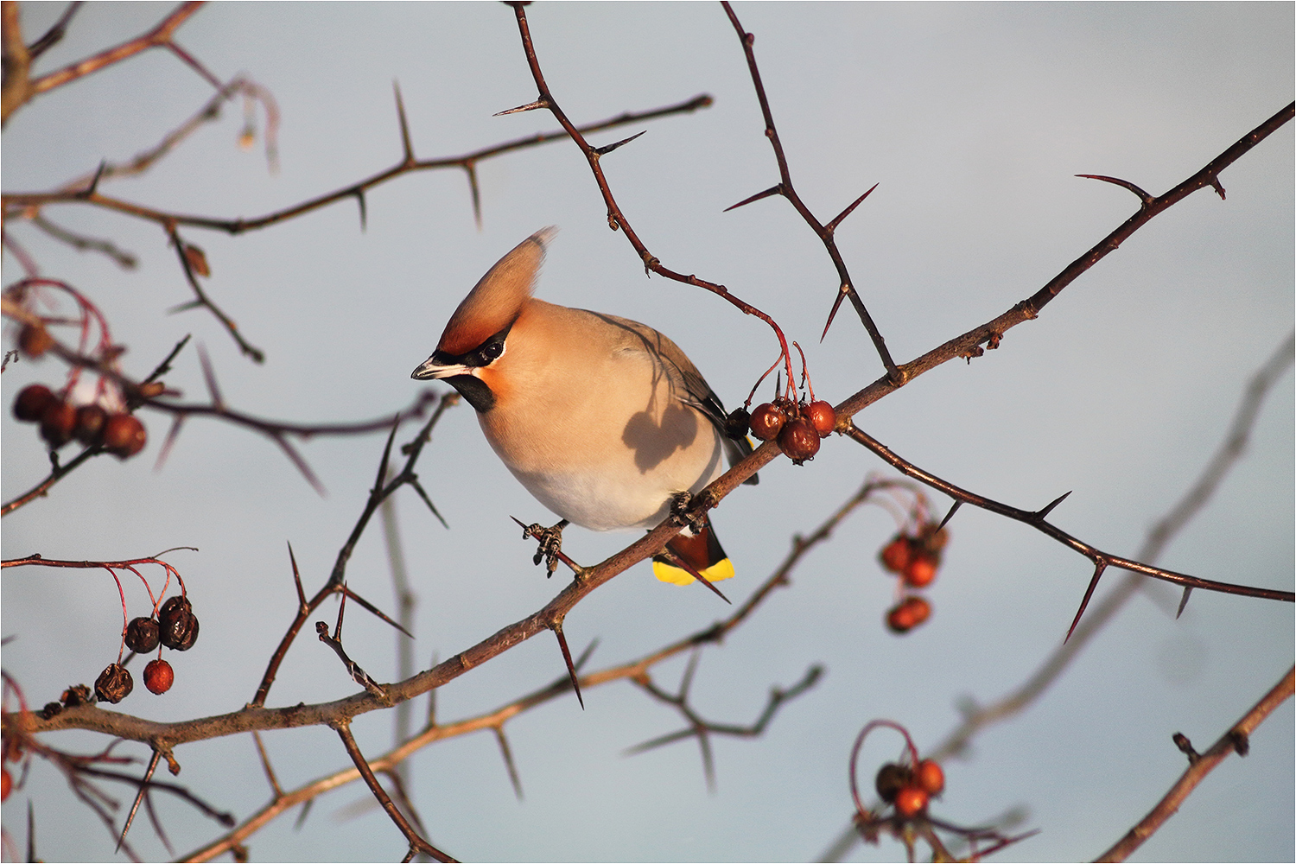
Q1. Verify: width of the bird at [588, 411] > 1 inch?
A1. yes

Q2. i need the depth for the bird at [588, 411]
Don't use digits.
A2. twenty inches

